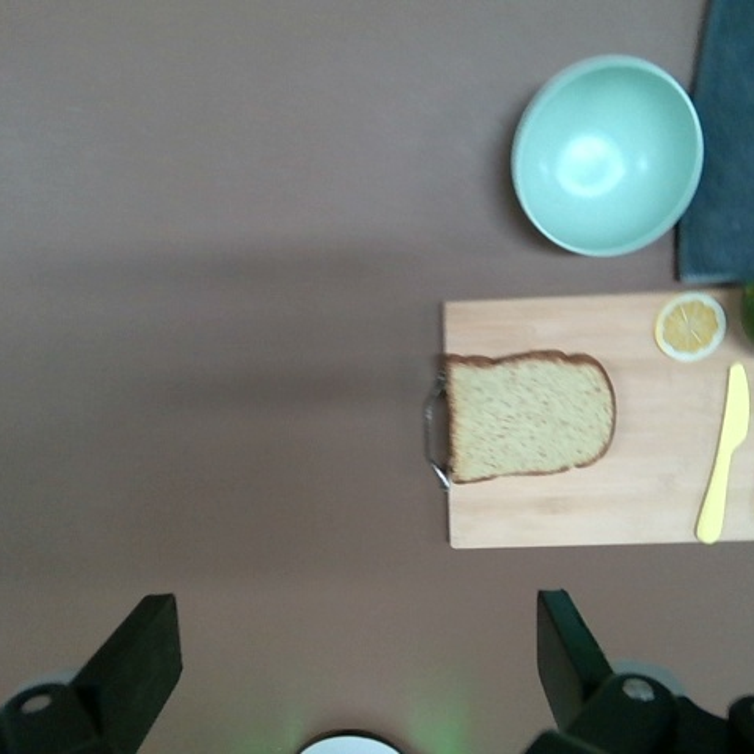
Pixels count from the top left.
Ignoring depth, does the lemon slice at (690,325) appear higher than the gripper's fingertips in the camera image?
Yes
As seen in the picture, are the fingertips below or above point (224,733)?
Above
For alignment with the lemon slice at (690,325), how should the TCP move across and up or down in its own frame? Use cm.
25.8 centimetres right; 6.4 centimetres up
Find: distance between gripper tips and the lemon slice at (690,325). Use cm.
About 44.0 centimetres
